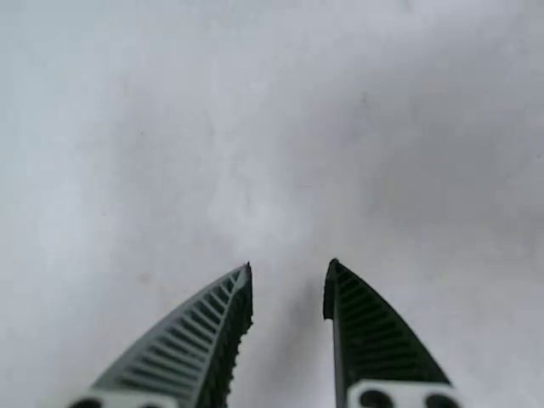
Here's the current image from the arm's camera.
The camera is separated from point (x=480, y=362) by 0.12 m.
The depth of point (x=287, y=180) is 0.15 m.
The camera's distance to point (x=190, y=201) is greater than its distance to point (x=120, y=385) by 0.08 m.
Point (x=264, y=296) appears at a camera distance of 0.14 m.
Seen from the camera, point (x=222, y=36) lies at a depth of 0.17 m.
Looking through the camera, point (x=342, y=55) is about 0.15 m away.
The estimated distance from point (x=264, y=296) to point (x=222, y=36) is 0.11 m.
